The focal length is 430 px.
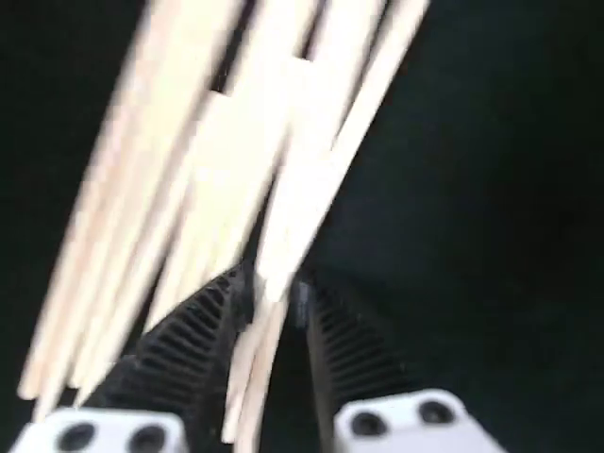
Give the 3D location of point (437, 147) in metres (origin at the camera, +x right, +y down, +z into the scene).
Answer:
(0.037, -0.019, 0.114)

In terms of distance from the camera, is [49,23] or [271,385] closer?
[49,23]

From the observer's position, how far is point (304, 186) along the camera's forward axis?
11.6 cm

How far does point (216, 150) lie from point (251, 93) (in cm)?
1.7

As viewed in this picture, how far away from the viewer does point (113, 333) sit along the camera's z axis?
0.126m

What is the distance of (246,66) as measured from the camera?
0.347 ft

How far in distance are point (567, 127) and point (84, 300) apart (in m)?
0.140

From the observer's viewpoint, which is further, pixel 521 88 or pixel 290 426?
pixel 290 426

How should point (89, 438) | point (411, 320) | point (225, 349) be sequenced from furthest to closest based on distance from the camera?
point (411, 320), point (225, 349), point (89, 438)

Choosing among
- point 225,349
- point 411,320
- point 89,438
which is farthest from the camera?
point 411,320

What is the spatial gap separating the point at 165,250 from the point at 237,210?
0.023 metres

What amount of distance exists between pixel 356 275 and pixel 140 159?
6.7cm

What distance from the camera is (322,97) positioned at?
0.108 meters

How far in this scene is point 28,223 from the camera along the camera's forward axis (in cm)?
11.6

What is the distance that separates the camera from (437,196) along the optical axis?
11.8cm

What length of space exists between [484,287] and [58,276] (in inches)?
4.81

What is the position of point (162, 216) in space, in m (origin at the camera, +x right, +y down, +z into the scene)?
(-0.036, -0.001, 0.116)

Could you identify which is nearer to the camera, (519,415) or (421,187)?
(421,187)

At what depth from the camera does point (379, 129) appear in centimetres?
11.2

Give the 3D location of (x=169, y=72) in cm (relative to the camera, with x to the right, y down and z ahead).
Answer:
(-3.1, -3.6, 10.5)

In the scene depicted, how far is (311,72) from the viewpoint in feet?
0.349

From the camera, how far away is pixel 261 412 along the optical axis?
0.448 ft

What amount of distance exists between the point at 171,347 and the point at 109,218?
0.042 metres
